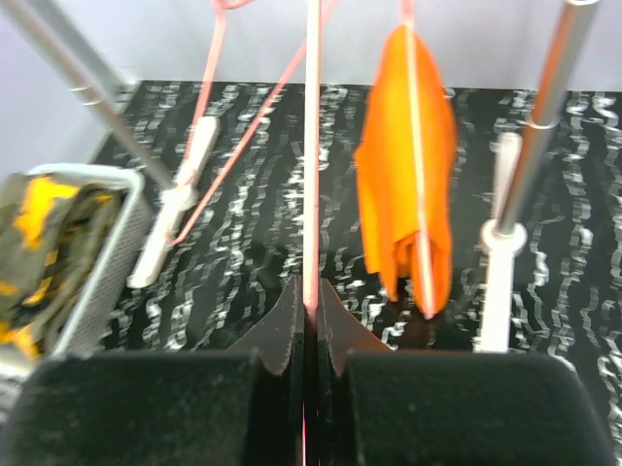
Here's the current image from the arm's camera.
lens-to-spot at (499, 109) distance: 665 mm.
the spot at (233, 251) z-depth: 654 mm.
the spot at (276, 111) observed depth: 783 mm.
depth at the spot at (374, 20): 632 mm.
the spot at (210, 16) z distance from camera: 710 mm.
depth of the spot at (168, 293): 645 mm.
distance camera to the spot at (293, 55): 746 mm.
3D distance between the spot at (293, 55) and the spot at (276, 111): 111 mm.
